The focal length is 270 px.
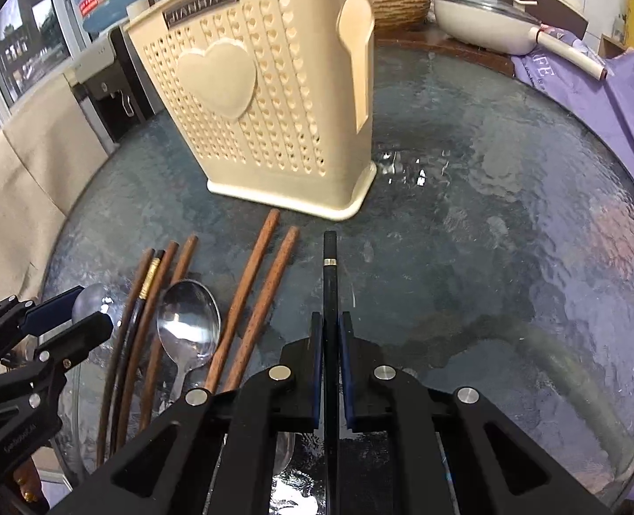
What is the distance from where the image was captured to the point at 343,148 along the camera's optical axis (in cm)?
13.3

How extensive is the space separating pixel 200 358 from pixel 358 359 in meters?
0.090

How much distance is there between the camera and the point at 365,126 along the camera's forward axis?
0.148 m

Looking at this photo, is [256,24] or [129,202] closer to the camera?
[256,24]

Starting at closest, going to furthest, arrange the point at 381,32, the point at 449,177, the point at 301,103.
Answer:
1. the point at 301,103
2. the point at 449,177
3. the point at 381,32

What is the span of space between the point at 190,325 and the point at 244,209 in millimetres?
99

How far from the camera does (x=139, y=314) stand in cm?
15.4

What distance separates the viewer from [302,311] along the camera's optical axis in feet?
0.479

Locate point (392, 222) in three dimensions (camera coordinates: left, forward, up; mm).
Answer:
(-48, 169, 23)

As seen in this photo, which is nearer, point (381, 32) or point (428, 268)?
point (428, 268)

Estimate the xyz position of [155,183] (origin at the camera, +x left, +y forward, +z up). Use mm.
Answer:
(175, 247, 78)

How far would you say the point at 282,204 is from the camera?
0.608 ft

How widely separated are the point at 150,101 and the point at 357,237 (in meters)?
0.831

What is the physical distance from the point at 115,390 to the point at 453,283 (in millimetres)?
220

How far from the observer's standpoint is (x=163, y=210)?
0.714 feet

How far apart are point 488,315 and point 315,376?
0.105 m

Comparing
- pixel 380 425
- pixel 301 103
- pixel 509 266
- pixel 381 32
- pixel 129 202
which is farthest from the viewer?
pixel 381 32

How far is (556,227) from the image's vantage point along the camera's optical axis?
5.66 inches

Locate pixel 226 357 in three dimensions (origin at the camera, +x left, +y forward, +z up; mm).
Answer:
(49, 134, -54)

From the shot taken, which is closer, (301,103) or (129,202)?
(301,103)

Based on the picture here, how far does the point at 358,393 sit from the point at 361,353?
2.0 centimetres

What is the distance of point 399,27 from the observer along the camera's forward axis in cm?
47.7

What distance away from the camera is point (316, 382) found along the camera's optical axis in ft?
0.254
